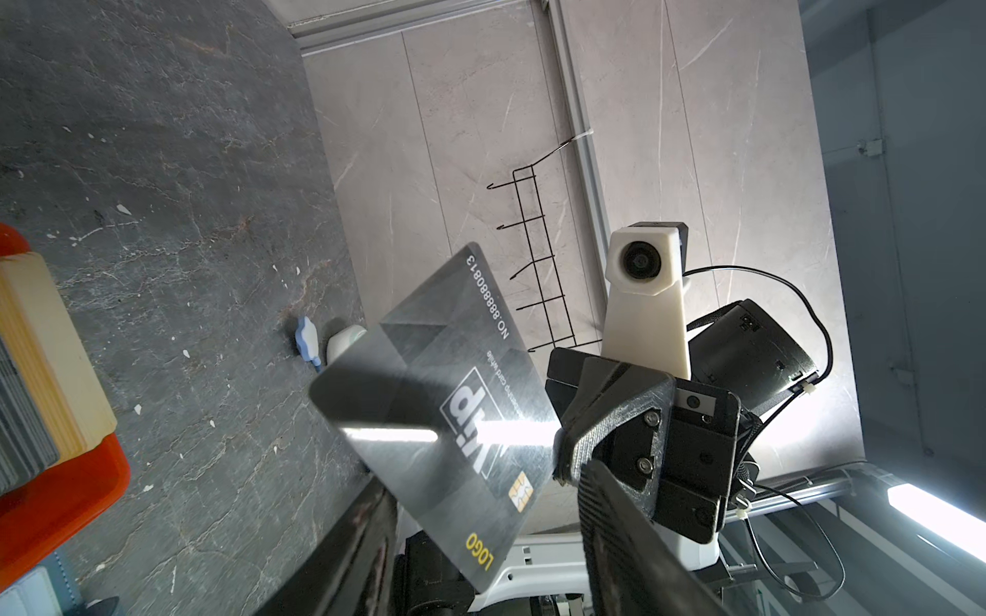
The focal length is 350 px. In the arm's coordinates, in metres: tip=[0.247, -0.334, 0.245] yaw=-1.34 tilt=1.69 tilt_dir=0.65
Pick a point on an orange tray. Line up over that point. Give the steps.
Orange tray: pixel (87, 480)
Going straight down, the gripper lands at: (462, 499)
Error right in the picture: about -0.018 m
Error up in the picture: about 0.077 m
Picture right, in the arm's axes = (cos(yaw), sin(yaw)) = (cos(-1.34), sin(-1.34)) = (0.229, -0.973)
Picture up, in the arm's axes = (-sin(yaw), cos(yaw)) = (0.973, 0.229)
Move = error right * picture right + error up * picture up = -0.018 * (0.229, -0.973) + 0.077 * (0.973, 0.229) = (0.071, 0.035) m
Goal = tip + move = (0.247, -0.334) + (0.071, 0.035) = (0.318, -0.299) m
Length of the move = sqrt(0.071^2 + 0.035^2) = 0.079 m
Lined up before the move (within 0.02 m)? 0.079 >= 0.02, so no
